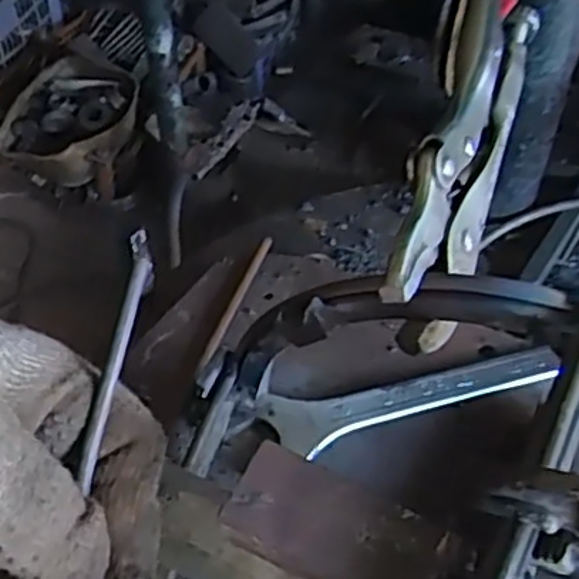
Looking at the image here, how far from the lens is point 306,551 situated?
8.60 inches

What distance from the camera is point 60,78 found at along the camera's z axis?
5.506 feet

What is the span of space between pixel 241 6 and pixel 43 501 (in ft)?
6.277

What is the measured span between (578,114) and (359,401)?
0.366 meters

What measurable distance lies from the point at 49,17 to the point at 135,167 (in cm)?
60.7

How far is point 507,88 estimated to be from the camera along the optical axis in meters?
0.345

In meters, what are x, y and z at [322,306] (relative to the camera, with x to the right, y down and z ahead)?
(0.011, 0.006, 0.287)

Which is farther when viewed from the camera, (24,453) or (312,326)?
(312,326)

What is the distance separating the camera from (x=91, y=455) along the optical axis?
0.244 meters

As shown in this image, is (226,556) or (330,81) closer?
(226,556)

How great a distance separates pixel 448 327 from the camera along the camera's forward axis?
279 mm

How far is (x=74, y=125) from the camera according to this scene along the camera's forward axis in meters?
1.621

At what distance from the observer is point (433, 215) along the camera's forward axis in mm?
280

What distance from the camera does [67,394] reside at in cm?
24.7

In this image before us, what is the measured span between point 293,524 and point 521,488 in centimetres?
6.1

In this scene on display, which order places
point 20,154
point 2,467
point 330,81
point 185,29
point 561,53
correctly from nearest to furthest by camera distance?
point 2,467 < point 561,53 < point 330,81 < point 20,154 < point 185,29

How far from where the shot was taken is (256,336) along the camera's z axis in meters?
0.319

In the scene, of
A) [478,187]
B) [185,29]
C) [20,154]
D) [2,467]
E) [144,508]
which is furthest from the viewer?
[185,29]

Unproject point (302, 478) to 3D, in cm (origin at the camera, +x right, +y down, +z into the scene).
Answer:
(0.3, 5.2, 22.6)

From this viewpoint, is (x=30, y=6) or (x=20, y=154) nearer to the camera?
(x=20, y=154)

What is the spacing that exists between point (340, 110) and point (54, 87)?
121.9 centimetres

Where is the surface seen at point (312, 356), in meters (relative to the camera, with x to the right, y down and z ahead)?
(0.011, 0.032, 0.392)

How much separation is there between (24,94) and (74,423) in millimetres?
1569
